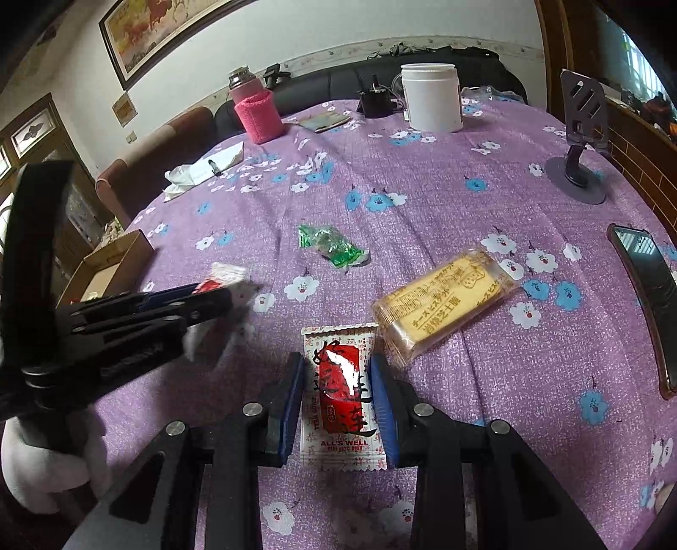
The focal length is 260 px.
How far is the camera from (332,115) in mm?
453

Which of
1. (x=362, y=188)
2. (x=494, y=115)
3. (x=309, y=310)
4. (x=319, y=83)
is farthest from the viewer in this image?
(x=319, y=83)

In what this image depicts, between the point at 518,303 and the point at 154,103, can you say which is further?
the point at 154,103

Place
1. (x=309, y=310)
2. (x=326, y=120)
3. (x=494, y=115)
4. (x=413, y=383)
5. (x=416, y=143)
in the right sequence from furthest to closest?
1. (x=326, y=120)
2. (x=494, y=115)
3. (x=416, y=143)
4. (x=309, y=310)
5. (x=413, y=383)

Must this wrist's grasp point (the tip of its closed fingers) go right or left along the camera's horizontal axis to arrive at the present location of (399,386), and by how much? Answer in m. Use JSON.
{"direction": "right", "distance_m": 0.023}

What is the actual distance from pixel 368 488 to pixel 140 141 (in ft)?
5.671

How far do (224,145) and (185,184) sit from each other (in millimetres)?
214

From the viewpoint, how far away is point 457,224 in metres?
0.181

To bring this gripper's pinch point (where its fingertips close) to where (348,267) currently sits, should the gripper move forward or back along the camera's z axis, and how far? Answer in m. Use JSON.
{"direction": "forward", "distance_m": 0.055}

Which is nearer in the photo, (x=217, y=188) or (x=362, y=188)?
(x=362, y=188)

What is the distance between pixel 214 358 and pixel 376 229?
0.488 ft

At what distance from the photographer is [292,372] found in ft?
0.317

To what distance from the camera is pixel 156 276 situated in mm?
258

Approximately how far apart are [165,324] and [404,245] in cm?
15.0

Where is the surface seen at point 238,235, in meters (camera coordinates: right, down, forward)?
(-0.099, -0.058, 0.251)

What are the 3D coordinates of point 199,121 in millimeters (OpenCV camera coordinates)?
(-937, -1182, 1337)

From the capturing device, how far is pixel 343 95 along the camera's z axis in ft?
3.513

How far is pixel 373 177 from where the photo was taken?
0.247 meters

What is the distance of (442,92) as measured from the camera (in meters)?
0.249

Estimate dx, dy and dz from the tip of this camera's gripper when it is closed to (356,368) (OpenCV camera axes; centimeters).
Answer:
(0.8, -0.3, -1.8)

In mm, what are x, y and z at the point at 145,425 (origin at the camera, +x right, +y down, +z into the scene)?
(-143, 101, 138)

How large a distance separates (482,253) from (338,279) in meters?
0.100

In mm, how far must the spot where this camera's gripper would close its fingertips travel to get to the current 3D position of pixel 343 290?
56

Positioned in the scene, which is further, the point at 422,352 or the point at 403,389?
the point at 422,352

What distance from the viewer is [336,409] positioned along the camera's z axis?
0.104 m

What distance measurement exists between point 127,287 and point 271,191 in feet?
0.720

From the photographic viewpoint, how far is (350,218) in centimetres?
21.7
